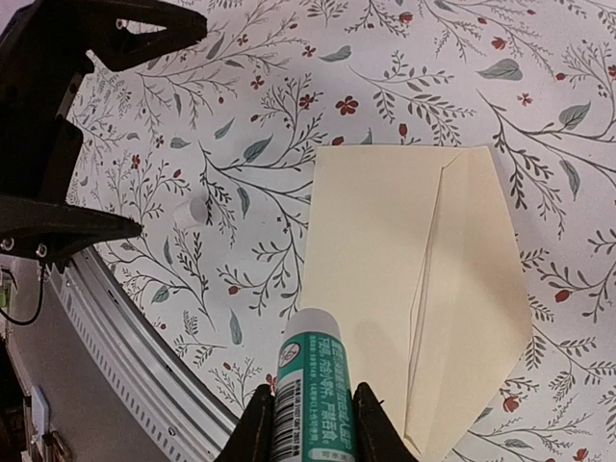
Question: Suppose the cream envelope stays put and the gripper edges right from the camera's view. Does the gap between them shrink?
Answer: yes

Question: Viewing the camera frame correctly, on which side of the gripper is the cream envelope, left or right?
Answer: right

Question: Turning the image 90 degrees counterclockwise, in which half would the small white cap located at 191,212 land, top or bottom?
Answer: bottom

